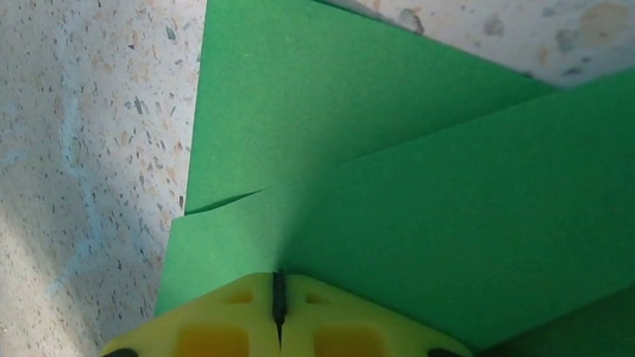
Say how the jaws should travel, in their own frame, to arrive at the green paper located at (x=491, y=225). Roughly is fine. 27 millimeters to the right, 34 millimeters up and 19 millimeters back, gripper frame.
